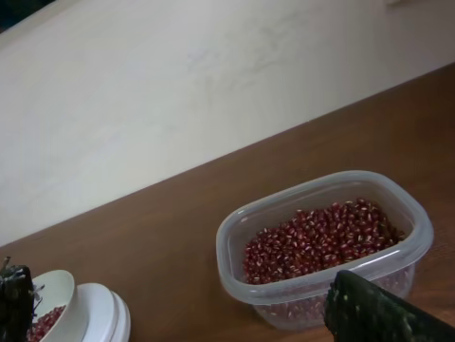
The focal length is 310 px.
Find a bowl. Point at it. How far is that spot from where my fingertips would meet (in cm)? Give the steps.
Where the fingertips would meet: at (184, 283), depth ≈ 9.5 cm
Bowl: at (287, 300), depth ≈ 21.7 cm
Ahead = object depth − fingertip depth = 21.7 − 9.5 = 12.2 cm
Right of the fingertips ≈ 7.3 cm
Down from the fingertips ≈ 5.7 cm
Distance = √(ahead² + right² + down²) = √(12.2² + 7.3² + 5.7²) = 15.3 cm
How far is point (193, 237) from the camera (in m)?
0.44
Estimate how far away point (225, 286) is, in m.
0.24
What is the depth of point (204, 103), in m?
0.59
